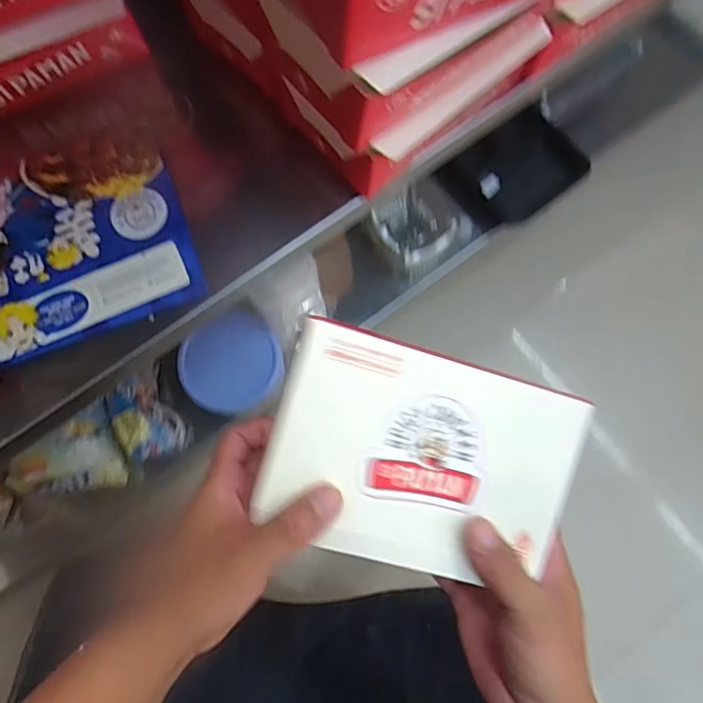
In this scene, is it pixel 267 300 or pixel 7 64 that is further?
pixel 267 300

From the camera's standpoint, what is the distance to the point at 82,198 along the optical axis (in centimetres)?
42.7

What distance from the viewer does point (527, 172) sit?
2.679 ft

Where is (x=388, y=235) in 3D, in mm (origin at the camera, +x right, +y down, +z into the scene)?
(55, -170, 798)

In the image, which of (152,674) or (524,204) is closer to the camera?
(152,674)

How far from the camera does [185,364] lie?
67.9 cm

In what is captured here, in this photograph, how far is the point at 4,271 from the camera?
414 millimetres

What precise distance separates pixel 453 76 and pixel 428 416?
0.228 m

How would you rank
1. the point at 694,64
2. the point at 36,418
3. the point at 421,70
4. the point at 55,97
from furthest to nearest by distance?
the point at 694,64
the point at 55,97
the point at 36,418
the point at 421,70

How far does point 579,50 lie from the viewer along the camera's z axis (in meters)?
0.463

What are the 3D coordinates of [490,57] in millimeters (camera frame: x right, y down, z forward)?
(95, -202, 374)

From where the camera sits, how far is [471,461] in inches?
12.47

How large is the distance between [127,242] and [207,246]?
303 mm

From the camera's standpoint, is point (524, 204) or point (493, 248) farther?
point (493, 248)

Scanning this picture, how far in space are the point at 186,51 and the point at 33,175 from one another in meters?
0.291

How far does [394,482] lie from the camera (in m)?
0.313

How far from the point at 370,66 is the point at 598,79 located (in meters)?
0.715

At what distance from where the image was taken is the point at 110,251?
42.0cm

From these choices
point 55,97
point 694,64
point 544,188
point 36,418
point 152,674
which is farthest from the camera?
point 694,64

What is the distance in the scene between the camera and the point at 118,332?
418 mm

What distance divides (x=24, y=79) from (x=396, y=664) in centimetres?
60.0

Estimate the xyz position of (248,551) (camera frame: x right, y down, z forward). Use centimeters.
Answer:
(-5.3, 10.4, 28.4)

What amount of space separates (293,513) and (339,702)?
324 millimetres
